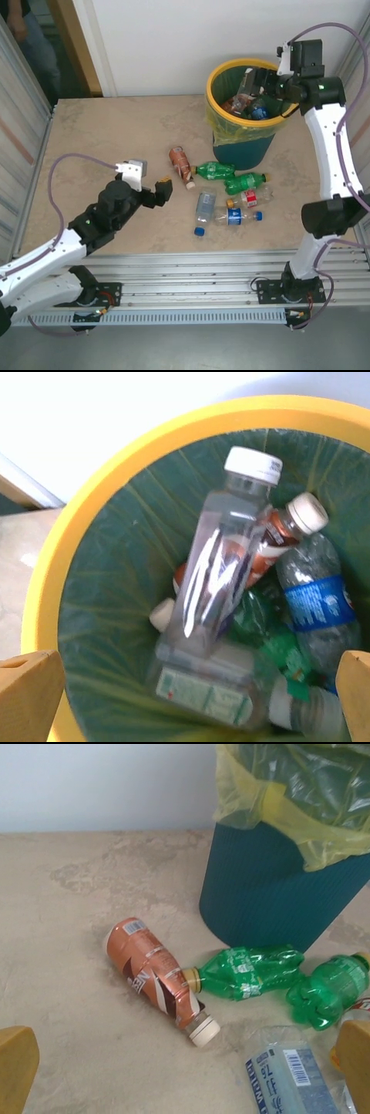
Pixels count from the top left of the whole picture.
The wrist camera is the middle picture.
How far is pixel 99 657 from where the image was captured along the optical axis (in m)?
0.231

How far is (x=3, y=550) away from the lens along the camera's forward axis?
28.67 inches

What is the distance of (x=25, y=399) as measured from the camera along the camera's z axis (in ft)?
1.572

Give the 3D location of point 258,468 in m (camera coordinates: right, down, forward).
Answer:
(0.050, -0.060, 0.204)

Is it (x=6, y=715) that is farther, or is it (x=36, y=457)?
(x=36, y=457)

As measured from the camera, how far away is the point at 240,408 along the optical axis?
21.5 cm

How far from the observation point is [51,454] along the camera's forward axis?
1.947 ft

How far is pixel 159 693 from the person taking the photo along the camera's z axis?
0.245m

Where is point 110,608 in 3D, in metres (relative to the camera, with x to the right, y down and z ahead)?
(-0.063, 0.043, 0.259)

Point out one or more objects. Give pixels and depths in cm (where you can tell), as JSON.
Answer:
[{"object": "blue-labelled bottle", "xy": [315, 604], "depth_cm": 26.2}, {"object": "brown bottle", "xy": [284, 530], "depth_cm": 25.1}, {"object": "white cap", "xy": [254, 464], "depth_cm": 20.4}, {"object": "flat clear bottle", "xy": [207, 688]}]

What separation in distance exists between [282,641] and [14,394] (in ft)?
1.710

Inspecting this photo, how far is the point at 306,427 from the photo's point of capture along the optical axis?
20.4 cm

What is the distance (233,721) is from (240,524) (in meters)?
0.155

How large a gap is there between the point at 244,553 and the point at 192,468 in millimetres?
89

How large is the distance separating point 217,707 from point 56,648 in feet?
0.422

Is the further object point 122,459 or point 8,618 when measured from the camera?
point 8,618

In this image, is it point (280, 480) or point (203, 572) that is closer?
point (203, 572)

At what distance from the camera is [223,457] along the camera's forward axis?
24.9 centimetres
